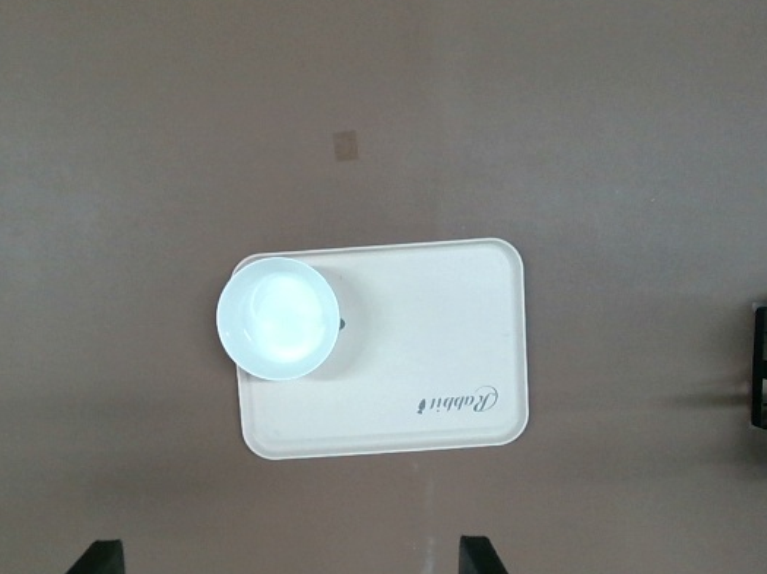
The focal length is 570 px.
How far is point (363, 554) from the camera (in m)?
0.623
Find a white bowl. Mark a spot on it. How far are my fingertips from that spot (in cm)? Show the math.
Where the fingertips would meet: pixel (294, 548), depth ~ 16.4 cm
White bowl: pixel (278, 320), depth ~ 58.5 cm
Forward = object depth - fingertip depth = 58.5 - 16.4 = 42.1 cm
Right of the fingertips ~ -4.3 cm
Down from the fingertips ~ -7.7 cm
Distance = sqrt(forward**2 + right**2 + down**2) = sqrt(42.1**2 + (-4.3)**2 + (-7.7)**2) = 43.0 cm
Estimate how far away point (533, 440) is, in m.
0.611
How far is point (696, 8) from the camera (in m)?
0.567
